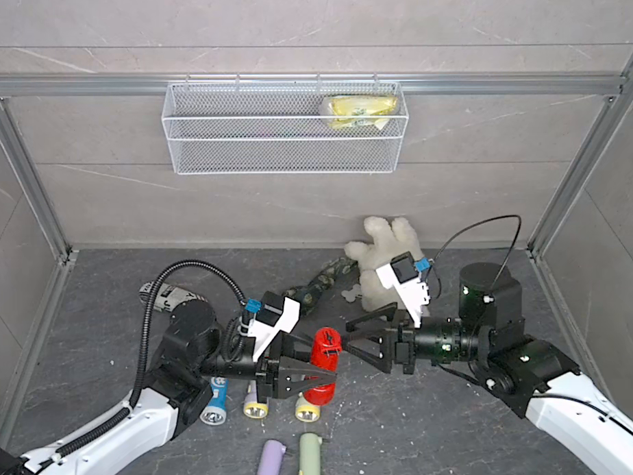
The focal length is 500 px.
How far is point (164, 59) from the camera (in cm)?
91.1
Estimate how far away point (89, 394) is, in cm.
98.3
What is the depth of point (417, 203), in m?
1.168
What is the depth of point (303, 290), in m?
1.100
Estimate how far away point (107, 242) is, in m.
1.268
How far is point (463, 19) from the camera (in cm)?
86.3
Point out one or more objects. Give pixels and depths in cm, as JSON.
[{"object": "yellow packet in basket", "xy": [346, 112], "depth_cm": 86.8}, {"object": "white wire mesh basket", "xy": [319, 127], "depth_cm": 91.5}]
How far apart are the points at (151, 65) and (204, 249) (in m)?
0.443
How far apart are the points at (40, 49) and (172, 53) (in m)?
0.239
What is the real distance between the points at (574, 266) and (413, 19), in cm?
64.5
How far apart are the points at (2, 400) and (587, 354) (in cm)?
125.2
